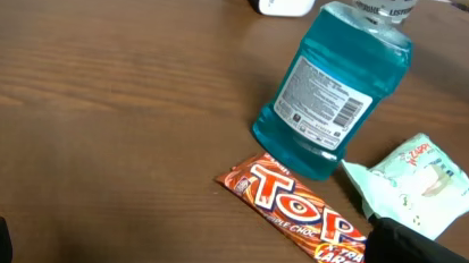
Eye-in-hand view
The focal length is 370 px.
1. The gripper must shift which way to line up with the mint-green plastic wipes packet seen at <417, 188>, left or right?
right
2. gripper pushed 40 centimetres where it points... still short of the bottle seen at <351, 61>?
no
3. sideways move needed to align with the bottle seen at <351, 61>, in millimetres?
right by 109 millimetres
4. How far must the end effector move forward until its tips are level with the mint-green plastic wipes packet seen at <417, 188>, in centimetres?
about 16.3 centimetres
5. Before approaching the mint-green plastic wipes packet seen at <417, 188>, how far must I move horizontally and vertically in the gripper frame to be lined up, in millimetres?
right by 184 millimetres and down by 113 millimetres
